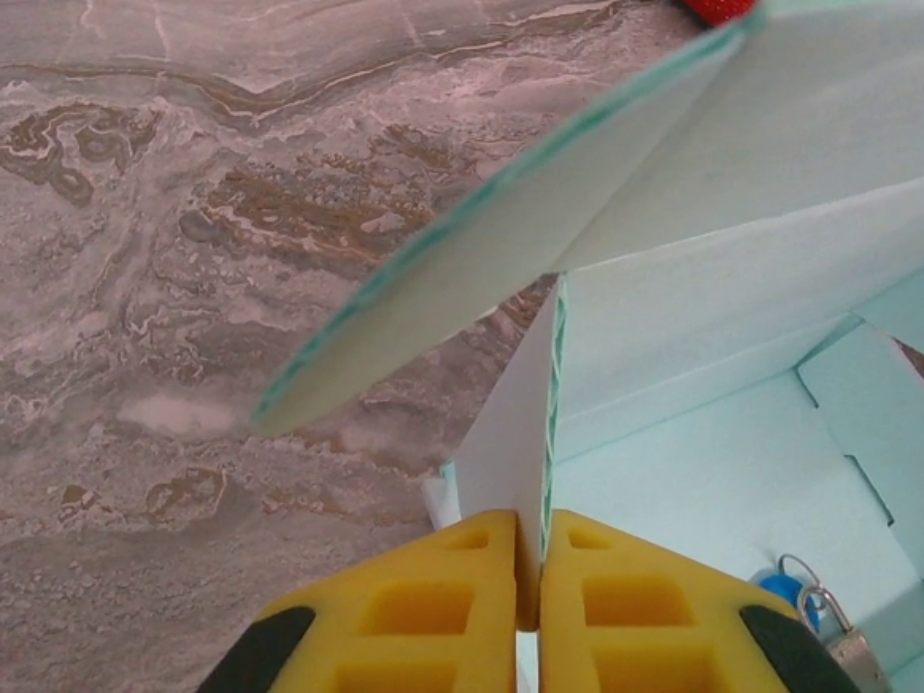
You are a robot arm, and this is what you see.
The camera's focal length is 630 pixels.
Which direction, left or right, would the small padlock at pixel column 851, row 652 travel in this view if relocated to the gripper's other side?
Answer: left
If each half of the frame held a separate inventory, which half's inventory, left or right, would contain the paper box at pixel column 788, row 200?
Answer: right
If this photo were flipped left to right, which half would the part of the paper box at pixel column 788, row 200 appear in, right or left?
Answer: left
